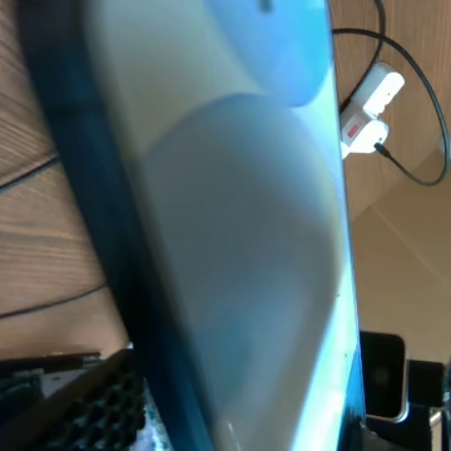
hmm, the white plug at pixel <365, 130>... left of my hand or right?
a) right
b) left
a) right
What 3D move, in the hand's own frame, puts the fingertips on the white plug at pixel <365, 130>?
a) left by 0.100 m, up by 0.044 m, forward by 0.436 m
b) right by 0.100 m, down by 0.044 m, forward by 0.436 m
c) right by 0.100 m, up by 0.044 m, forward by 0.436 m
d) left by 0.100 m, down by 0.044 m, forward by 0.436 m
b) right by 0.100 m, down by 0.044 m, forward by 0.436 m
